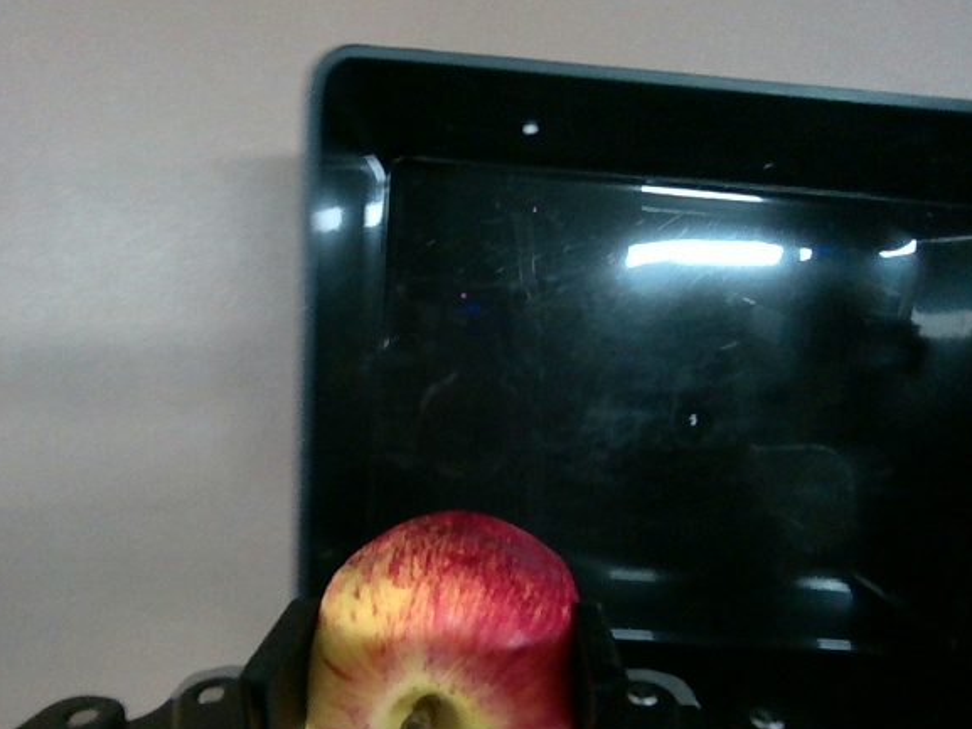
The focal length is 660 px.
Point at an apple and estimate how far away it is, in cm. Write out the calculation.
Location: (440, 704)
Opposite edges: (312, 657), (570, 657)
Size in the image = 570 - 312 = 258 px
Actual size ≈ 5.5 cm
Distance = focal length · actual size / size in the image = 660 · 5.5 / 258 = 14.1 cm
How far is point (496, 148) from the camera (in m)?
0.261
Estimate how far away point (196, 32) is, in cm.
27.5
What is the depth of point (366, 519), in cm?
30.6
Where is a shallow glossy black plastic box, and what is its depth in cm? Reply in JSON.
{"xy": [676, 324], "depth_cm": 29.8}
